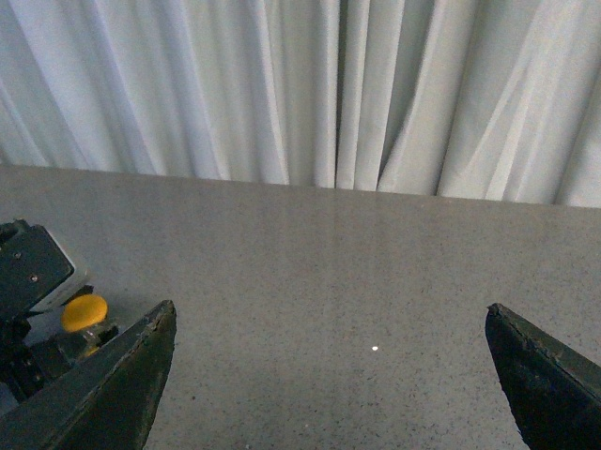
Point x=270, y=62 lies at roughly 56 cm from the camera.
Going straight from point x=17, y=397 to point x=366, y=286 covers 35 cm.
As far as I can tell, point x=17, y=397 is 27 cm from the camera.
distance from point x=270, y=62 to point x=445, y=373 is roughly 48 cm
